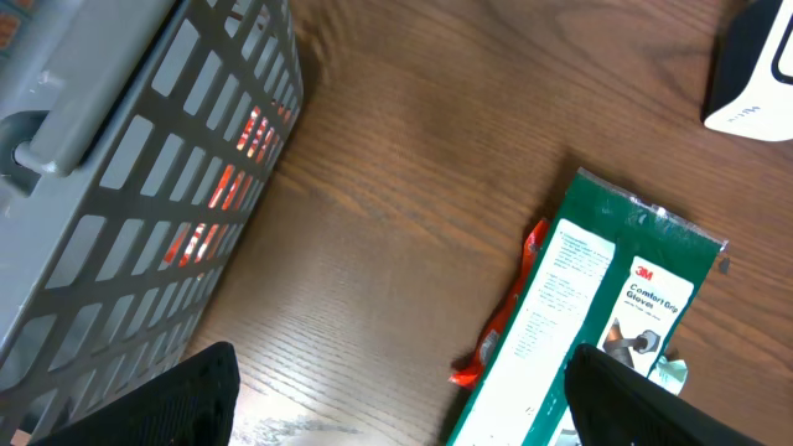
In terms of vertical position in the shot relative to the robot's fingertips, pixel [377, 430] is further down.
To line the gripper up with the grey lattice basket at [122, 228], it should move 4.3 inches left and 0.0 inches up.
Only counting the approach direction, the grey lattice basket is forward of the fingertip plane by 2.7 inches.
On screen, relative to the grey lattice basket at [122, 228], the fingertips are lower.
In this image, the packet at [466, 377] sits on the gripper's right.
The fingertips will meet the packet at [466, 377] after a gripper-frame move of 2.4 inches right, 8.3 inches down and 7.5 inches forward.
